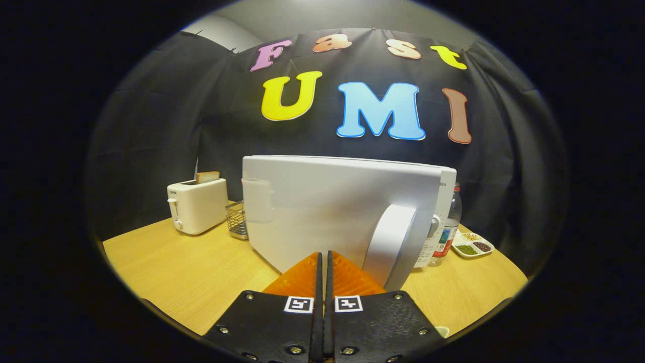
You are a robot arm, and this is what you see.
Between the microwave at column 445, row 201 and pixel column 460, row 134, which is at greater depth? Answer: Pixel column 460, row 134.
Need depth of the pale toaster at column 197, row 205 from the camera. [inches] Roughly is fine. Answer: 14 inches.
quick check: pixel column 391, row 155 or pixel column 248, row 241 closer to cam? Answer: Pixel column 248, row 241.
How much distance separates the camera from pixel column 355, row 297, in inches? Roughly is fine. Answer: 3 inches.
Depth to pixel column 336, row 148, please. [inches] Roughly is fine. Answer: 25 inches.
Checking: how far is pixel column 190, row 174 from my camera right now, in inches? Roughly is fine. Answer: 28 inches.
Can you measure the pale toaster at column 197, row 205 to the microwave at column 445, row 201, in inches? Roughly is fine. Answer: 23 inches.
